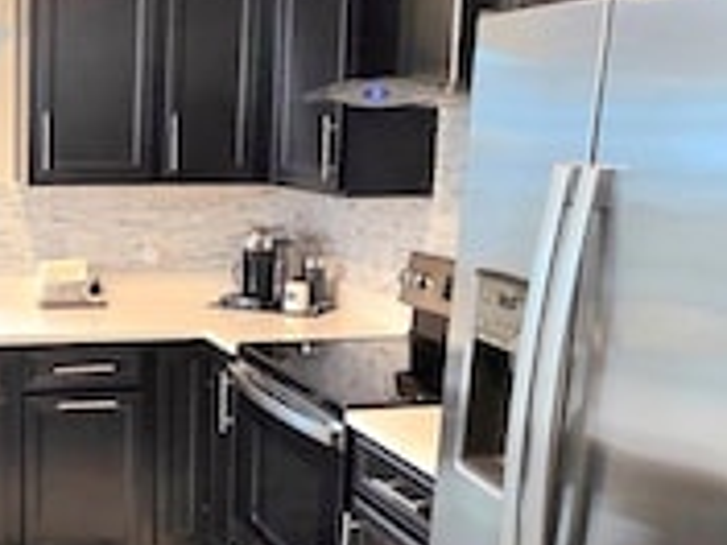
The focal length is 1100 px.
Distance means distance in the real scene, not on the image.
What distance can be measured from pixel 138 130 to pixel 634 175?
2476 mm

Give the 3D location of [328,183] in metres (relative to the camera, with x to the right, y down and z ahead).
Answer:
(-0.14, -0.28, 3.54)

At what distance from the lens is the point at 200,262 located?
417cm

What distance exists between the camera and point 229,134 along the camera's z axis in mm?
3865

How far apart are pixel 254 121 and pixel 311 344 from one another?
96 cm

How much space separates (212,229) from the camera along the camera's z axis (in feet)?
13.7

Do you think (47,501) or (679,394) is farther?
(47,501)

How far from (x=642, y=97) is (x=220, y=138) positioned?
8.08ft

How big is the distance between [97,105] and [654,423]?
2610 millimetres

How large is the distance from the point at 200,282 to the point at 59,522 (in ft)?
3.60

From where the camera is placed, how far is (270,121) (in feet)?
12.7

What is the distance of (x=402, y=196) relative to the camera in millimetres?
3593

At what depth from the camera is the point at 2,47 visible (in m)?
3.77

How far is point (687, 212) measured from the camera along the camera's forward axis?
58.8 inches

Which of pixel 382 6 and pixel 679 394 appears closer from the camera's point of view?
pixel 679 394

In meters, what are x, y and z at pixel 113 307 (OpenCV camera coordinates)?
(-0.90, 0.12, 3.84)

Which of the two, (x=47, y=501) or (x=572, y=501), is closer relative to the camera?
(x=572, y=501)

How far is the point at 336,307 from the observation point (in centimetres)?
397

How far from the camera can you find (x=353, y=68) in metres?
3.40

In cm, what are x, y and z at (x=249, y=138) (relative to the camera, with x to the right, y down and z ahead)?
(-42, -47, 388)

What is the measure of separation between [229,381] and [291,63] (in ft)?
3.52
